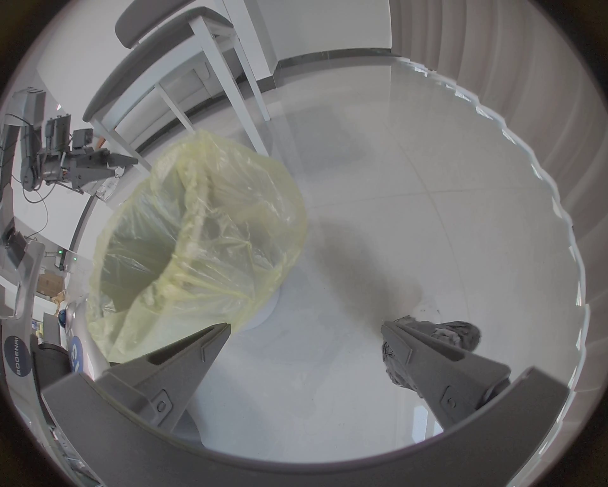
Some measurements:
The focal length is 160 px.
Of the spot at (340, 161) and the spot at (345, 220), nearest the camera position is the spot at (345, 220).
From where the picture was taken, the spot at (431, 203) is about 31.6 centimetres away.
The difference in camera distance, the spot at (301, 154) minus the spot at (389, 259), is 17.2 centimetres.
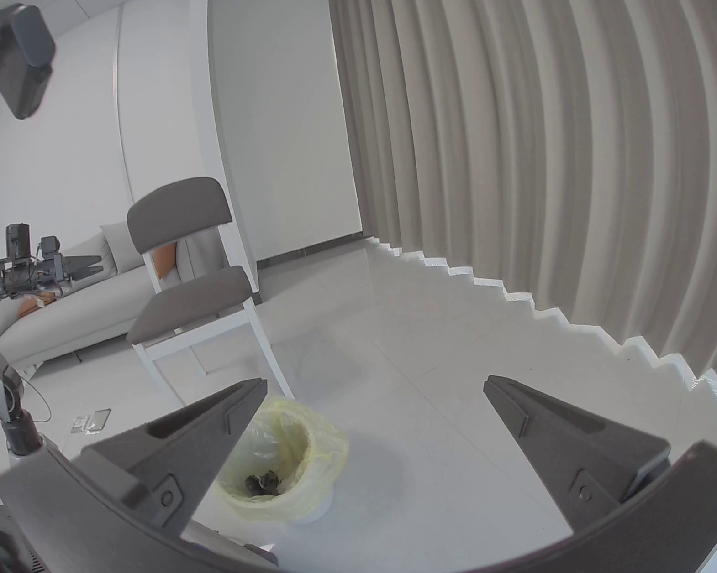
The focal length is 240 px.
Of the spot at (482, 171) and the spot at (250, 197), nearest the camera position is the spot at (482, 171).
From where the picture was taken, the spot at (367, 196) is about 218.7 centimetres away.
The difference in camera distance, the spot at (304, 111) minus the spot at (519, 201), is 95.4 centimetres.
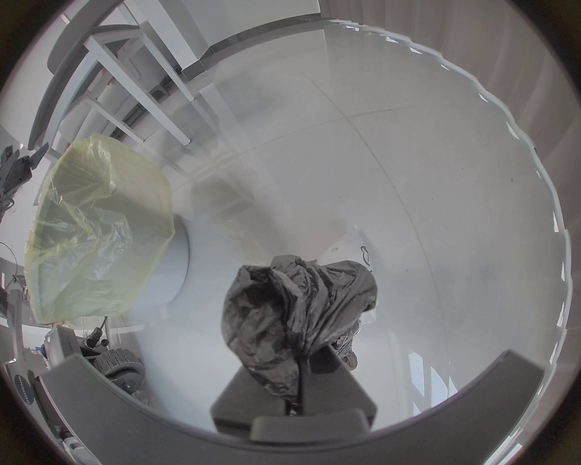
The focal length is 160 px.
From where the picture was taken, the spot at (285, 199) is about 24.6 centimetres away.
The difference in camera distance, the spot at (184, 162) minus the spot at (310, 152), is 9.1 centimetres.
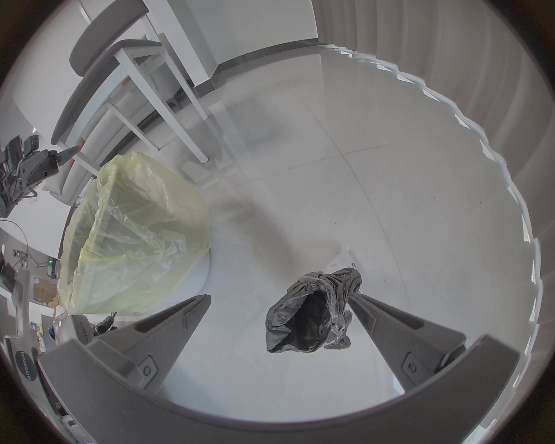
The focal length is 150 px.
From where the picture was taken, the spot at (371, 194) is about 28.7 centimetres away.
The difference in camera distance, the spot at (226, 141) minus the spot at (347, 255), is 22.6 centimetres.
